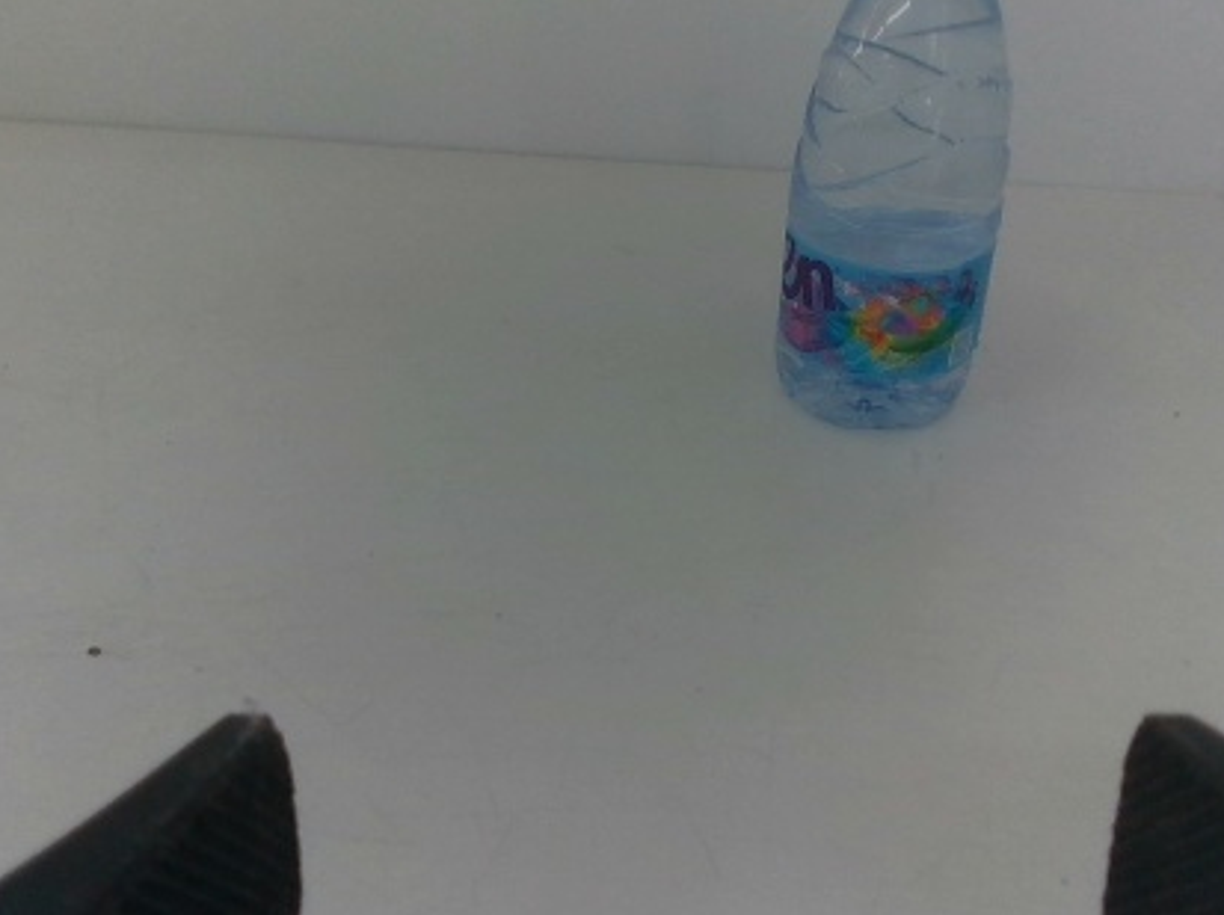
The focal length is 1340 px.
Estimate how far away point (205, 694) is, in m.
0.338
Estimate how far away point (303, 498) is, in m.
0.403
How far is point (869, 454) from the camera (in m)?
0.435
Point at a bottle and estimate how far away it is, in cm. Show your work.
Location: (893, 193)
Endpoints: (796, 161), (1004, 187)
Size in the image = √((1004 − 796)² + (187 − 161)²) = 210 px
Actual size ≈ 6.3 cm
Distance = focal length × actual size ÷ size in the image = 1340 × 6.3 ÷ 210 = 40.2 cm
